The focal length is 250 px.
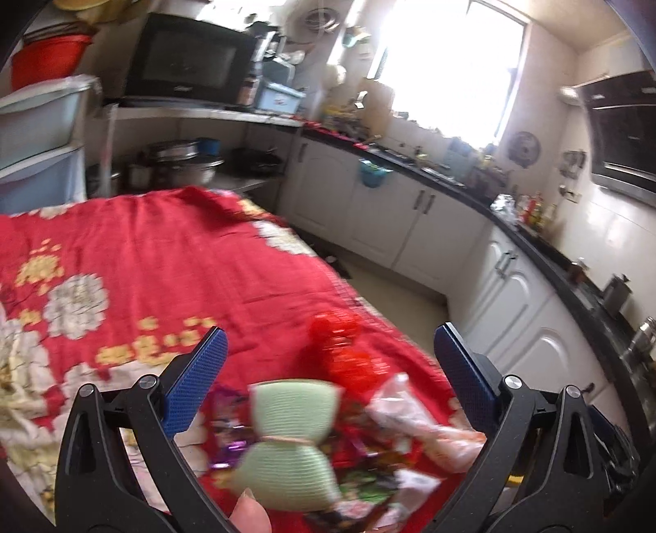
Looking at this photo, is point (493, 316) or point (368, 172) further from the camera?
point (368, 172)

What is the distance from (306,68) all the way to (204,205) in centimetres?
158.5

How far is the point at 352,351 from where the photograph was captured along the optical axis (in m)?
0.254

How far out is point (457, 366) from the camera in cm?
8.5

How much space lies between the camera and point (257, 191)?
161.5 cm

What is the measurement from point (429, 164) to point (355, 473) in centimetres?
178.4

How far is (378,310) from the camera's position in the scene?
1374 millimetres

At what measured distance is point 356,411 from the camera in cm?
20.9

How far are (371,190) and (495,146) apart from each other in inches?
45.57

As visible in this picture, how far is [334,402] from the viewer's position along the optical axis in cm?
20.4

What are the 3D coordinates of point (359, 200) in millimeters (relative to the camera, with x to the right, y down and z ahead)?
(189, -367, 1489)

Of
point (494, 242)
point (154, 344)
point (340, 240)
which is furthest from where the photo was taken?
point (340, 240)

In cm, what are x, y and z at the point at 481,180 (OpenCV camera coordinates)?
(115.2, -60.2, 156.9)

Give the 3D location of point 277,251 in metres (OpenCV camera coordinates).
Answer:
(-0.093, -0.017, 0.460)

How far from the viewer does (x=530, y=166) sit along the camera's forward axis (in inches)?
56.00

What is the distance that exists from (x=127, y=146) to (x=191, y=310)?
0.985m

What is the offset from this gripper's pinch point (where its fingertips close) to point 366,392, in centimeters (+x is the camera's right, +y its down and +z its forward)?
(3.9, 9.7, 9.6)

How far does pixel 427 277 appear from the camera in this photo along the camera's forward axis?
1.553 meters

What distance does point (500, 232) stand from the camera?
1097mm

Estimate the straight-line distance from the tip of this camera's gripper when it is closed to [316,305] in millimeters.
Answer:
240

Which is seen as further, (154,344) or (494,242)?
(494,242)

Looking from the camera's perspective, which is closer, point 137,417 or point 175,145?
point 137,417

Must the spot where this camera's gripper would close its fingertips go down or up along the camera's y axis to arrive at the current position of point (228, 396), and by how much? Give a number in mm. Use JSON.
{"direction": "down", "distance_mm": 85}

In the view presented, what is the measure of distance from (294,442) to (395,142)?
2008 millimetres

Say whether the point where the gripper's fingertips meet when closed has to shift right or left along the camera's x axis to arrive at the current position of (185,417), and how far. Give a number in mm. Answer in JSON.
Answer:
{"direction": "left", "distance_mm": 48}

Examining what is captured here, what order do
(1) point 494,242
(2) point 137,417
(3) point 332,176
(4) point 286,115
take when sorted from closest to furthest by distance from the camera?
(2) point 137,417
(1) point 494,242
(4) point 286,115
(3) point 332,176

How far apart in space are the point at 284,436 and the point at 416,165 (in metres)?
1.725
